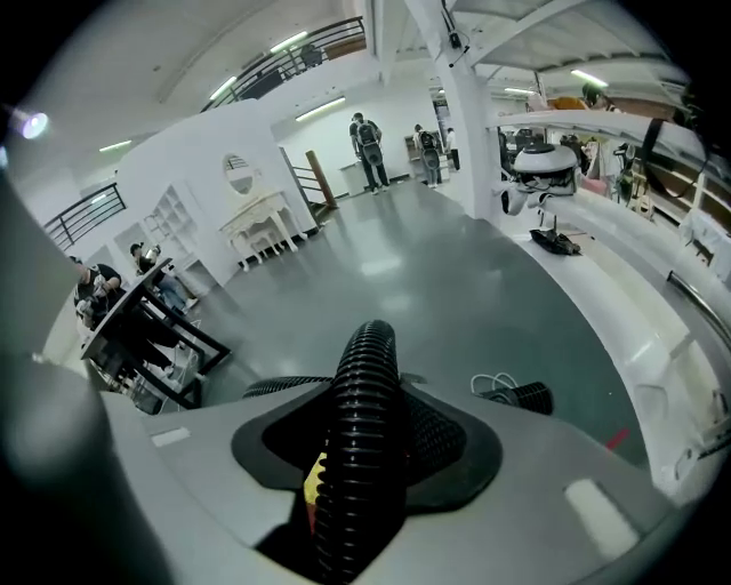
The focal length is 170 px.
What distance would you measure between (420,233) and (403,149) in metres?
3.822

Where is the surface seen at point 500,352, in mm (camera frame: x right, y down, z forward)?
(476, 195, 502)

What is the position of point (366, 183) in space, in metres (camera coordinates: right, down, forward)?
(0.012, -2.781, 3.769)

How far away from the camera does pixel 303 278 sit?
1439mm

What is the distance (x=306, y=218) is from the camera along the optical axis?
224.1cm

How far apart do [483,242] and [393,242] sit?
0.674 metres

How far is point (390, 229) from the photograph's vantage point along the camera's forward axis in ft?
5.290

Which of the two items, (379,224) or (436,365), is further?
(379,224)

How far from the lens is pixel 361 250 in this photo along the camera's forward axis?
1445mm

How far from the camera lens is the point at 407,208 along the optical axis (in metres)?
1.944

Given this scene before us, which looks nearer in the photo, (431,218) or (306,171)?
(431,218)

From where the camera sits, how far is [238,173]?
173.0cm

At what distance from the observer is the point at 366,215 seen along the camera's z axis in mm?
2254

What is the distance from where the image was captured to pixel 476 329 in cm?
60.3

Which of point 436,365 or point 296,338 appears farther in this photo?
point 296,338

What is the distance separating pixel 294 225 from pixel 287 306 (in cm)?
153.8

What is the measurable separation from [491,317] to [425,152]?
409.8 cm
